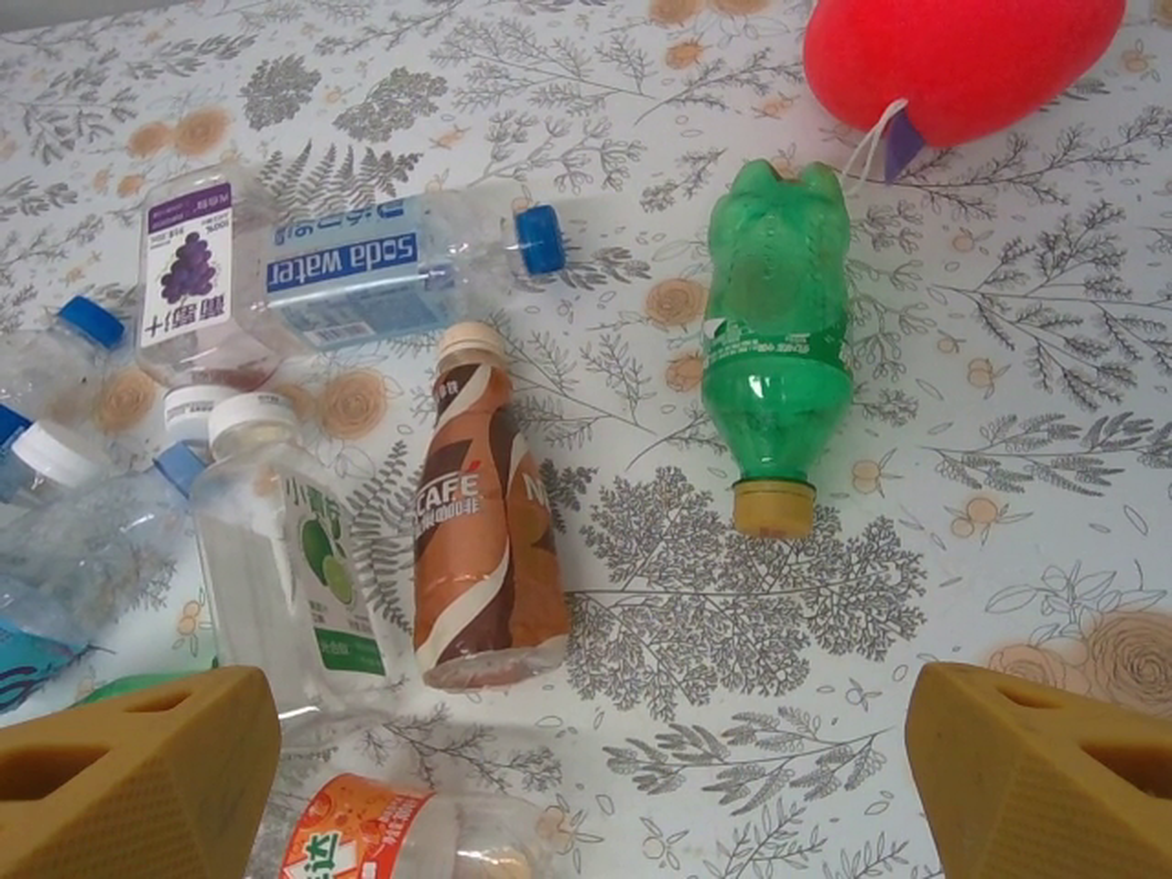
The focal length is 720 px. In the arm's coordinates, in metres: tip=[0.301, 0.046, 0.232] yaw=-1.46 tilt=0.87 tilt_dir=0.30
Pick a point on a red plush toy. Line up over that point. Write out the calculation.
Red plush toy: pixel (975, 65)
Where the gripper would land: (708, 721)
Offset right in the image ≈ 0.129 m
Offset up in the image ≈ 0.243 m
Image right, in the arm's axes = (cos(yaw), sin(yaw)) = (cos(-1.46), sin(-1.46)) = (0.111, -0.994)
Image up, in the arm's axes = (-sin(yaw), cos(yaw)) = (0.994, 0.111)
Move = offset right · image right + offset up · image up = 0.129 · (0.111, -0.994) + 0.243 · (0.994, 0.111) = (0.256, -0.101) m
Goal = tip + move = (0.301, 0.046) + (0.256, -0.101) = (0.557, -0.055) m
Distance to move = √(0.256² + (-0.101)²) = 0.275 m
Lined up before the move (within 0.02 m)? 0.275 ≥ 0.02, so no
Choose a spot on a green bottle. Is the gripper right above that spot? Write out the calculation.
Green bottle: pixel (779, 383)
Where the gripper would land: (708, 721)
Offset right in the image ≈ 0.039 m
Offset up in the image ≈ 0.119 m
Image right, in the arm's axes = (cos(yaw), sin(yaw)) = (cos(-1.46), sin(-1.46)) = (0.111, -0.994)
Image up, in the arm's axes = (-sin(yaw), cos(yaw)) = (0.994, 0.111)
Move = offset right · image right + offset up · image up = 0.039 · (0.111, -0.994) + 0.119 · (0.994, 0.111) = (0.123, -0.026) m
Goal = tip + move = (0.301, 0.046) + (0.123, -0.026) = (0.424, 0.020) m
Distance to move = √(0.123² + (-0.026)²) = 0.126 m
Lined up (within 0.02 m)? 0.126 ≥ 0.02, so no
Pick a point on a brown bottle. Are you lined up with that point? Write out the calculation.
Brown bottle: pixel (489, 605)
Where the gripper would land: (708, 721)
Offset right in the image ≈ -0.071 m
Offset up in the image ≈ 0.039 m
Image right, in the arm's axes = (cos(yaw), sin(yaw)) = (cos(-1.46), sin(-1.46)) = (0.111, -0.994)
Image up, in the arm's axes = (-sin(yaw), cos(yaw)) = (0.994, 0.111)
Move = offset right · image right + offset up · image up = -0.071 · (0.111, -0.994) + 0.039 · (0.994, 0.111) = (0.031, 0.075) m
Goal = tip + move = (0.301, 0.046) + (0.031, 0.075) = (0.332, 0.121) m
Distance to move = √(0.031² + 0.075²) = 0.081 m
Lined up (within 0.02 m)? 0.081 ≥ 0.02, so no
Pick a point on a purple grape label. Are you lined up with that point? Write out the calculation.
Purple grape label: pixel (185, 209)
Where the gripper would land: (708, 721)
Offset right in the image ≈ -0.263 m
Offset up in the image ≈ 0.264 m
Image right, in the arm's axes = (cos(yaw), sin(yaw)) = (cos(-1.46), sin(-1.46)) = (0.111, -0.994)
Image up, in the arm's axes = (-sin(yaw), cos(yaw)) = (0.994, 0.111)
Move = offset right · image right + offset up · image up = -0.263 · (0.111, -0.994) + 0.264 · (0.994, 0.111) = (0.233, 0.291) m
Goal = tip + move = (0.301, 0.046) + (0.233, 0.291) = (0.534, 0.337) m
Distance to move = √(0.233² + 0.291²) = 0.373 m
Lined up (within 0.02 m)? 0.373 ≥ 0.02, so no
